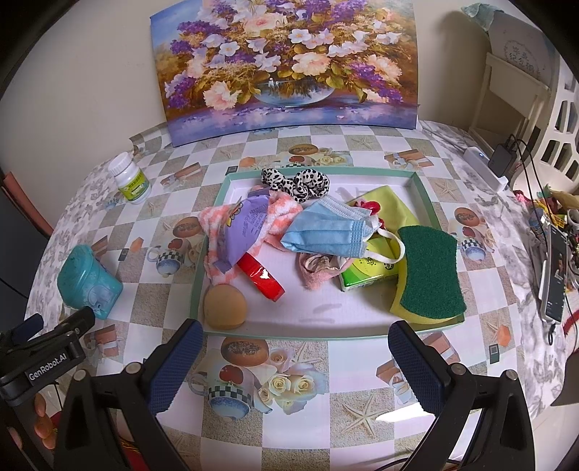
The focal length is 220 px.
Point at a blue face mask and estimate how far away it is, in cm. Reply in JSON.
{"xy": [332, 228], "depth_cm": 19.8}
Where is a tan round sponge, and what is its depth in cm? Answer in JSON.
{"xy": [224, 303], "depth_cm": 22.4}
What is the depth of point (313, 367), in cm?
20.2
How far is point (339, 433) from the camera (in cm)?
16.3
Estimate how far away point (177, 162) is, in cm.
41.4
